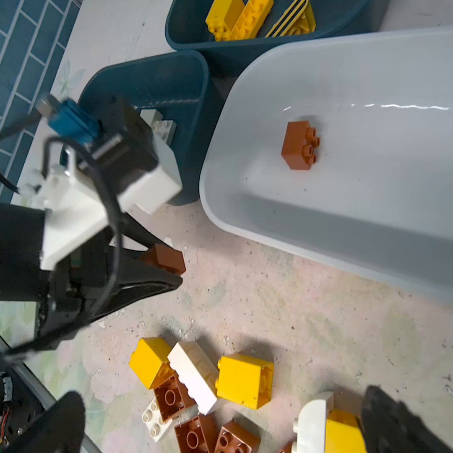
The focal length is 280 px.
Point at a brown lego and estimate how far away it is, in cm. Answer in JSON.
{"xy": [301, 141], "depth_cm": 25.6}
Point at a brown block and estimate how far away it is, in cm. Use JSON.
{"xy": [195, 433], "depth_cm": 26.2}
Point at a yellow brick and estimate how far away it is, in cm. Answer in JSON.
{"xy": [246, 373], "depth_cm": 23.9}
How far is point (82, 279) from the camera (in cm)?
16.6
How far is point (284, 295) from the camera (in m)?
0.268
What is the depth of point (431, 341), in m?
0.206
